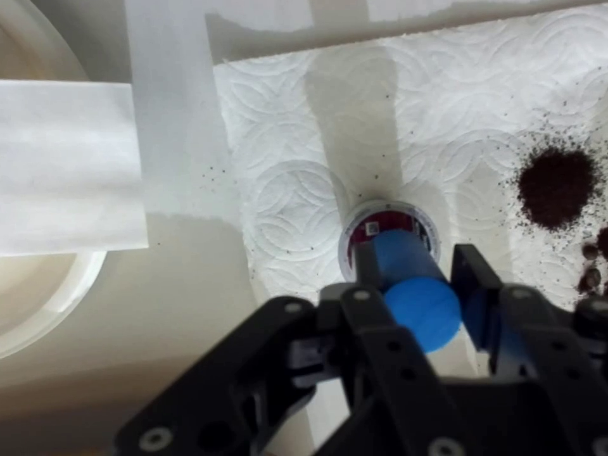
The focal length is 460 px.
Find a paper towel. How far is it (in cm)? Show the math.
Location: (30, 179)
Edges: (33, 81), (33, 253)
Apparent size = 253 - 81 = 172 px
True size ≈ 8.0 cm
Distance = focal length × true size / apparent size = 460 × 8.0 / 172 = 21.4 cm
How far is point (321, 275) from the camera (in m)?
0.269
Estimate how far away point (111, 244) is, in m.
0.230
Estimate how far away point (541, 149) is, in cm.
25.9
